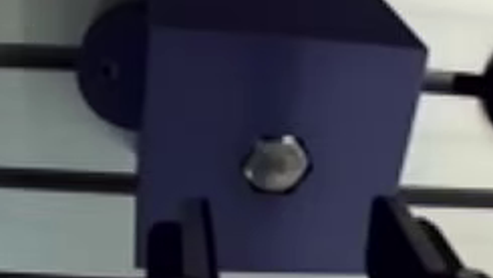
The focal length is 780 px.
Query: Determine whether the bolt seen at 276,168 is narrower than 0.03 meters.
Result: yep
Query: How far is the bolt seen at 276,168 from me, looking through this camera? Answer in a sentence.
Result: The distance from the camera to the bolt seen at 276,168 is 0.211 meters.
